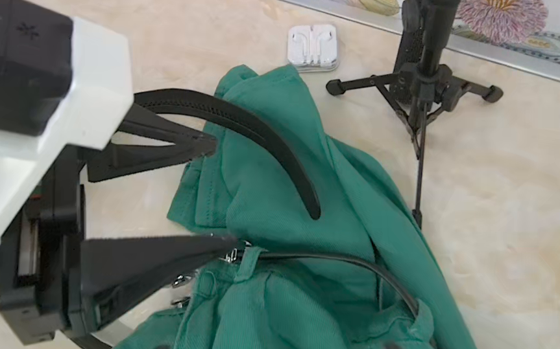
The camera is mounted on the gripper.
* **white earbud case in frame:** Yes
* **small tripod in view:** Yes
